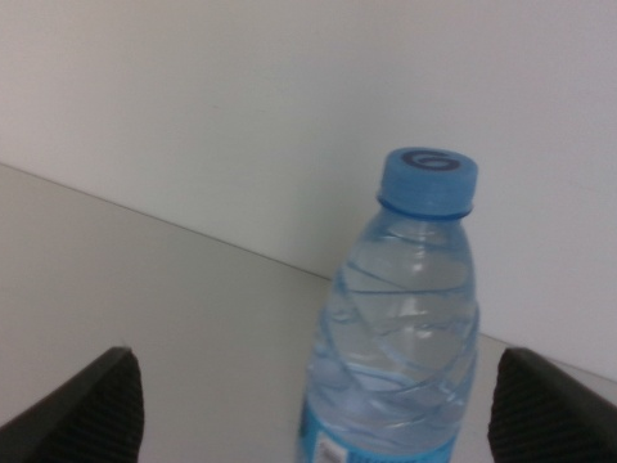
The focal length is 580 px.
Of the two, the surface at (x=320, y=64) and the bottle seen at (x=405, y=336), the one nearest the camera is the bottle seen at (x=405, y=336).
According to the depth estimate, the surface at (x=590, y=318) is 340 millimetres from the camera.
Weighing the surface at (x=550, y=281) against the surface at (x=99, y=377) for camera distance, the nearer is the surface at (x=99, y=377).
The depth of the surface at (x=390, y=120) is 347 millimetres.
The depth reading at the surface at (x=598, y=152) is 302 millimetres.
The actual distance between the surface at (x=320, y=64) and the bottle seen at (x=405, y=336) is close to 205 millimetres.
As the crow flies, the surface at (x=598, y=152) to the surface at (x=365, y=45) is 136 millimetres.
